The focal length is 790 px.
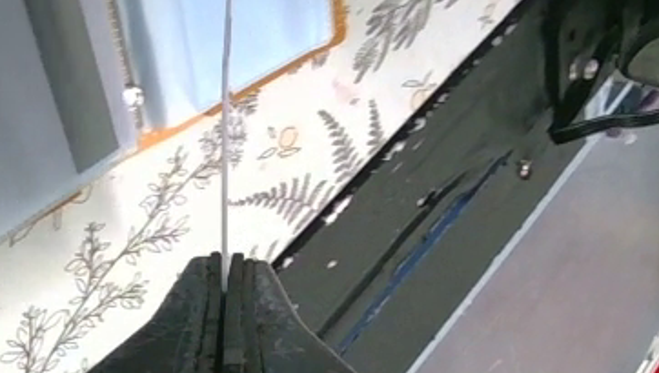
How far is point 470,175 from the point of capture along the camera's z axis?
35.7 cm

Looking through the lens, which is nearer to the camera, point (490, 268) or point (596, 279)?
point (490, 268)

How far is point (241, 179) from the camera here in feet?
0.781

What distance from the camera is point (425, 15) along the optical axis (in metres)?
0.288

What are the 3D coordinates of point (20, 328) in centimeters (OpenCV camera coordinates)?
(-7.8, 3.6, 19.0)

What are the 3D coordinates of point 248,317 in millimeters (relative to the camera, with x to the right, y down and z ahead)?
(-11, 18, 107)

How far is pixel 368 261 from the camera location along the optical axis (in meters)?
0.313

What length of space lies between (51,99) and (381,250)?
0.594ft

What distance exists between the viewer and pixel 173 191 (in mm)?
217

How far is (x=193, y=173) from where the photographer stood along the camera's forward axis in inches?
8.70

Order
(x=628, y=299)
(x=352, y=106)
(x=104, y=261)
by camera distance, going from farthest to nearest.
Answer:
(x=628, y=299), (x=352, y=106), (x=104, y=261)

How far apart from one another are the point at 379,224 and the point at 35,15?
0.183m

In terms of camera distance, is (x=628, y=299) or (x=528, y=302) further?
(x=628, y=299)

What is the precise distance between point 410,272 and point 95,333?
16.3 cm

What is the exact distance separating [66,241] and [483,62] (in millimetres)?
200

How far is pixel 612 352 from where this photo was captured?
67.3 centimetres

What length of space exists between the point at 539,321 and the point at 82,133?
1.268ft

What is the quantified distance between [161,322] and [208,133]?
0.122 metres

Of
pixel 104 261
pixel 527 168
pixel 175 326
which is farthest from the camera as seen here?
pixel 527 168

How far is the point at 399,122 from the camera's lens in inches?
11.73

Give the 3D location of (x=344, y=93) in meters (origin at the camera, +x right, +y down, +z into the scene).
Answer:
(0.004, -0.031, 0.266)

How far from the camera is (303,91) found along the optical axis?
9.75 inches

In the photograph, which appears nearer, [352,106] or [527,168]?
[352,106]
